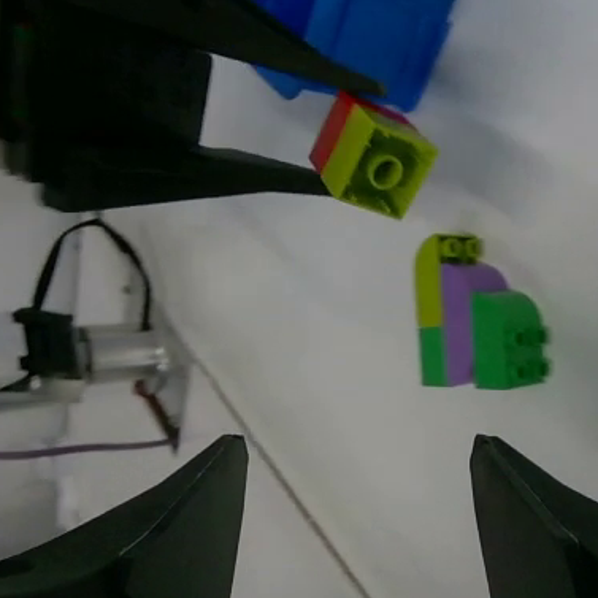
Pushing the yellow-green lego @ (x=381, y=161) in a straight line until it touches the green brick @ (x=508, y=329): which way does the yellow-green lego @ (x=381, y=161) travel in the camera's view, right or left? Right
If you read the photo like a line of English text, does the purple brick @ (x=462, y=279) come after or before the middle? After
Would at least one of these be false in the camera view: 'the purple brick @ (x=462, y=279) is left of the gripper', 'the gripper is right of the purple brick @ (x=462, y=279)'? Yes
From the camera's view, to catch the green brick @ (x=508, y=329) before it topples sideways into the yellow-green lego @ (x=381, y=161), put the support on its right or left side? Left
